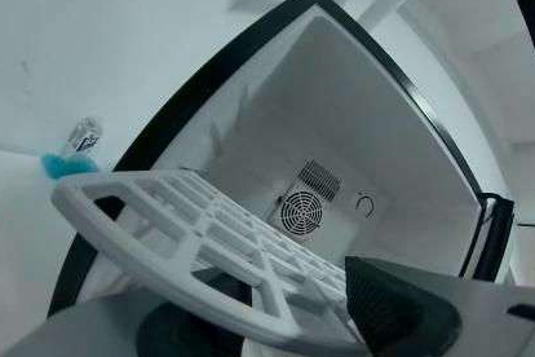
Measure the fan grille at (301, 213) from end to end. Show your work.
Physical span ≈ 8.0 cm
Edges: (301, 192), (301, 234)
Apparent span = 234 - 192 = 42 px
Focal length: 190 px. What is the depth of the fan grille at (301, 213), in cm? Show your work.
Distance from the camera = focal length * physical span / apparent span = 190 * 8.0 / 42 = 36.2 cm
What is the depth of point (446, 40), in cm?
128.1
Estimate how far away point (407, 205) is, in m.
0.370
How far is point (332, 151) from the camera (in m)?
0.383
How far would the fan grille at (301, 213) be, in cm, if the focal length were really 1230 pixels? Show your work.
Distance from the camera = focal length * physical span / apparent span = 1230 * 8.0 / 42 = 234.3 cm
